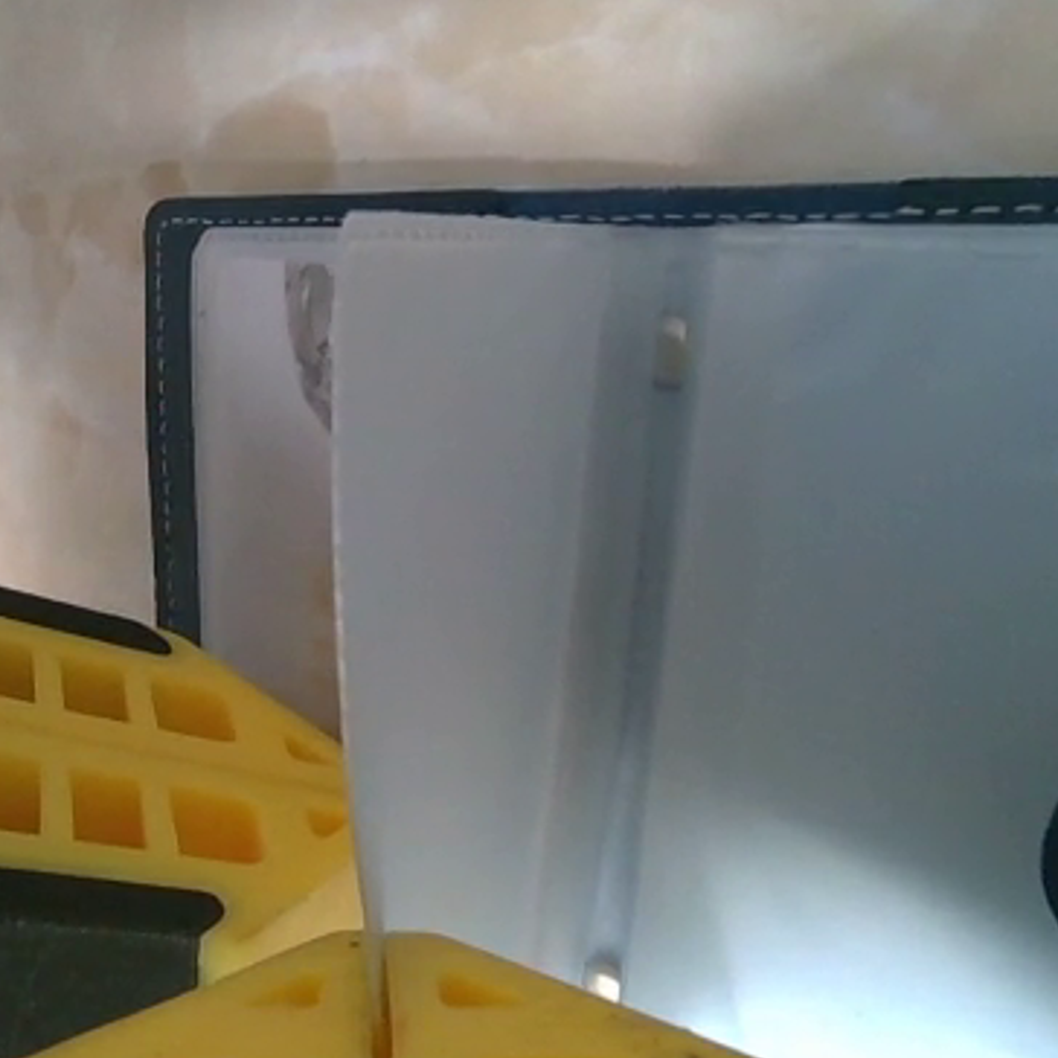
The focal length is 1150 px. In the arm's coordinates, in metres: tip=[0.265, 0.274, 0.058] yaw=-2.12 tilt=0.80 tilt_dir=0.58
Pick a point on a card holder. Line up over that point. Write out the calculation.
Card holder: at (960, 515)
Where the gripper would land: (669, 828)
Gap right in the picture ≈ 0.028 m
Gap up in the picture ≈ 0.037 m
Picture right, in the arm's axes = (cos(yaw), sin(yaw)) = (cos(-2.12), sin(-2.12)) = (-0.522, -0.853)
Picture up, in the arm's axes = (-sin(yaw), cos(yaw)) = (0.853, -0.522)
Move = gap right · picture right + gap up · picture up = 0.028 · (-0.522, -0.853) + 0.037 · (0.853, -0.522) = (0.017, -0.043) m
Goal = tip + move = (0.265, 0.274) + (0.017, -0.043) = (0.282, 0.231) m
Length of the move = √(0.017² + (-0.043)²) = 0.046 m
Lined up before the move (within 0.02 m)? 0.046 ≥ 0.02, so no
